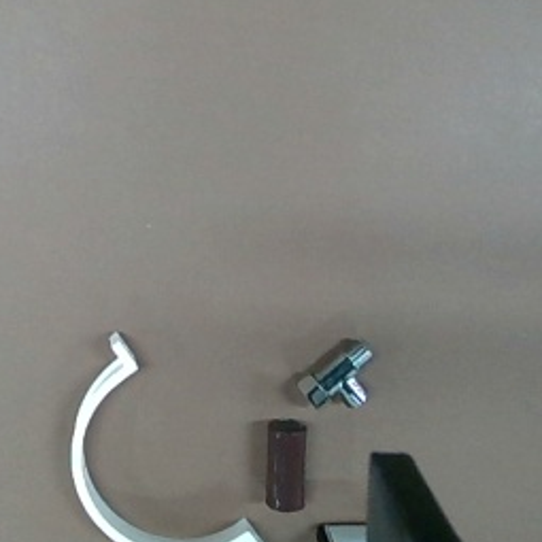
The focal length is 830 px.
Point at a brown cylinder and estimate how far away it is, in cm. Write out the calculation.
Position in the image: (285, 464)
Edges: (285, 419), (285, 511)
Size in pixels = 511 - 419 = 92 px
Real size ~ 6.6 cm
Depth = focal length * real size / size in pixels = 830 * 6.6 / 92 = 59.5 cm
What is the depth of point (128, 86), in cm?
60.4
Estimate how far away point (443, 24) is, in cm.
61.5
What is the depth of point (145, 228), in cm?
61.1
